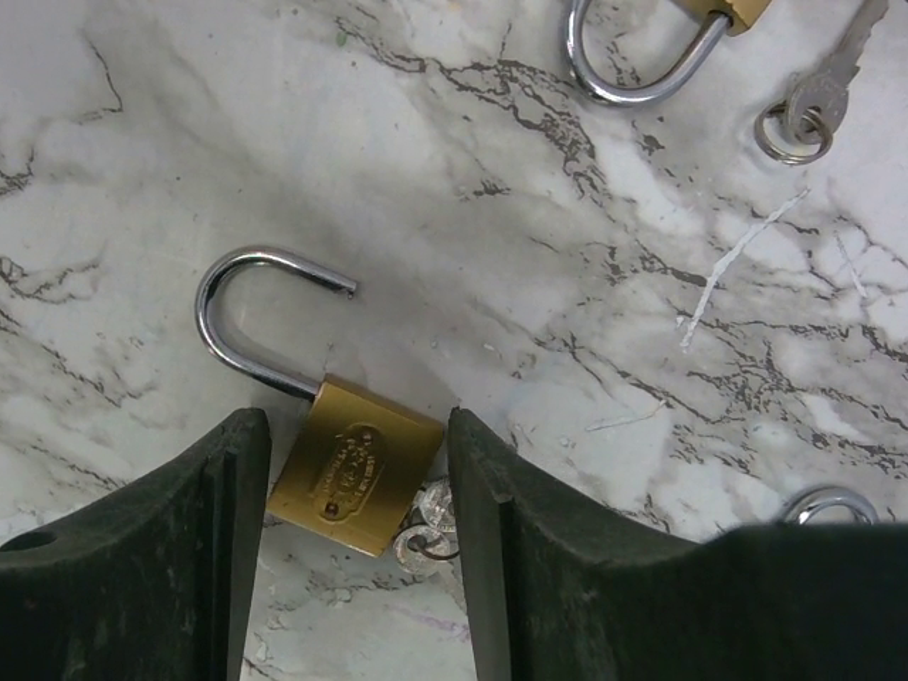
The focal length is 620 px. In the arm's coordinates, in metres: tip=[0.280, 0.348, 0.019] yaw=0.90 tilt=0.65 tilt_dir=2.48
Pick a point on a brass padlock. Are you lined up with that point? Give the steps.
Brass padlock: at (355, 480)
Going straight down, the gripper lands at: (356, 422)
Gap right in the picture ≈ 0.001 m
Gap up in the picture ≈ -0.012 m
Picture right, in the arm's axes = (cos(yaw), sin(yaw)) = (cos(0.90), sin(0.90)) = (0.622, 0.783)
Picture up, in the arm's axes = (-sin(yaw), cos(yaw)) = (-0.783, 0.622)
Move = gap right × picture right + gap up × picture up = 0.001 × (0.622, 0.783) + (-0.012) × (-0.783, 0.622) = (0.010, -0.007) m
Goal = tip + move = (0.280, 0.348) + (0.010, -0.007) = (0.290, 0.341) m
Distance to move = √(0.010² + (-0.007)²) = 0.012 m
Lined up (within 0.02 m)? 0.012 < 0.02, so yes
